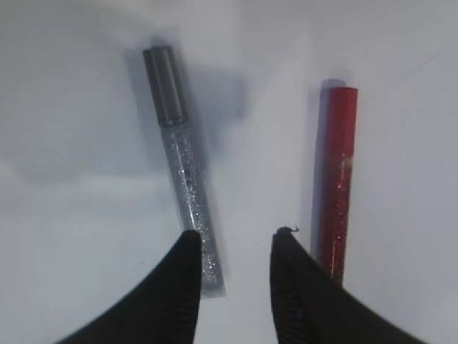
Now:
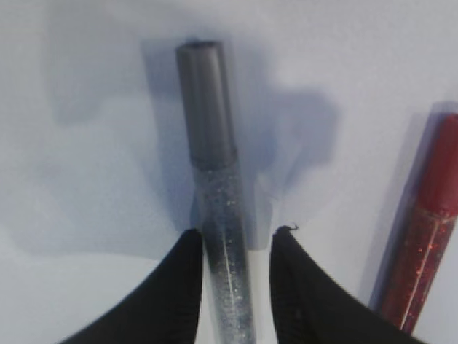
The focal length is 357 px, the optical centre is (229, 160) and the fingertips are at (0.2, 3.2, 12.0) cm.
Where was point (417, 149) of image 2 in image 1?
[318, 113]
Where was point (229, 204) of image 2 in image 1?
[185, 150]
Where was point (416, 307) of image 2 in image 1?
[341, 233]
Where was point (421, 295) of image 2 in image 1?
[343, 222]
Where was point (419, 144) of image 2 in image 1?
[319, 110]
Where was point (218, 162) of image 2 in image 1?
[175, 120]
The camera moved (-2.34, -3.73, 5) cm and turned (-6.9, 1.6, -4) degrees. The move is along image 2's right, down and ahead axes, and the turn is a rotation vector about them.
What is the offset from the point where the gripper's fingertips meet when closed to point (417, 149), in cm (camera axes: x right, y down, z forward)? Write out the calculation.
Match in image 1: (318, 113)
Lens distortion: small
With the camera's turn undone = (318, 113) rotated by (6.9, -1.6, 4) degrees = (314, 75)
Shift in x = 314 - 417 = -103 px
Pixels from centre = 314 - 229 = 85 px
Depth = (focal length · move right - pixels from centre · move ahead) / shift = (357 · (-2.34) - 85 · 5) / (-103) = (-835.38 - 425) / (-103) = -1260.38 / (-103) = 12.2 cm
Right of the camera = (x - centre x) · depth / focal length = (417 - 229) · 12.2 / 357 = 6.4 cm
Down from the camera = (y - centre y) · depth / focal length = (149 - 160) · 12.2 / 357 = -0.4 cm
From the fingertips = (right, down, depth) - fingertips = (6.4, -0.4, 12.2) - (0.2, 3.2, 12.0) = (6.2, -3.6, 0.2) cm
Between the fingers? no
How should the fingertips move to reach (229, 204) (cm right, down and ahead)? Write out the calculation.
Match in image 1: (185, 150)
Lens distortion: small
With the camera's turn undone = (185, 150) rotated by (6.9, -1.6, 4) degrees = (177, 103)
Shift in y = 103 - 204 = -101 px
Pixels from centre = 103 - 160 = -57 px
Depth = (focal length · move down - pixels from centre · move ahead) / shift = (357 · (-3.73) - (-57) · 5) / (-101) = (-1331.61 - (-285)) / (-101) = -1046.61 / (-101) = 10.4 cm
Right of the camera = (x - centre x) · depth / focal length = (229 - 229) · 10.4 / 357 = 0.0 cm
Down from the camera = (y - centre y) · depth / focal length = (204 - 160) · 10.4 / 357 = 1.3 cm
From the fingertips = (right, down, depth) - fingertips = (0.0, 1.3, 10.4) - (0.2, 3.2, 12.0) = (-0.2, -1.9, -1.6) cm
Between the fingers? no
